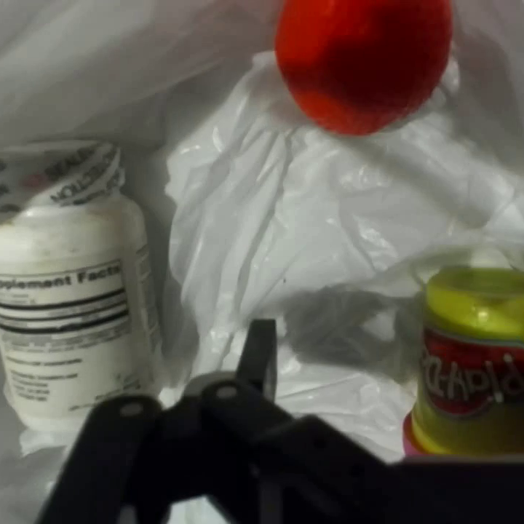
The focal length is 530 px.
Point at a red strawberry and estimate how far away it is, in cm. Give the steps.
Pixel: (362, 48)
Opposite edges: (279, 67), (445, 67)
Apparent size = 445 - 279 = 166 px
True size ~ 4.1 cm
Depth = focal length * true size / apparent size = 530 * 4.1 / 166 = 13.1 cm
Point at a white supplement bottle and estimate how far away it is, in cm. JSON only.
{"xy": [60, 235], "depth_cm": 14.1}
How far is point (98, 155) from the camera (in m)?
0.148
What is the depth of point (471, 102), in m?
0.151
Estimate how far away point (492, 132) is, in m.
0.153
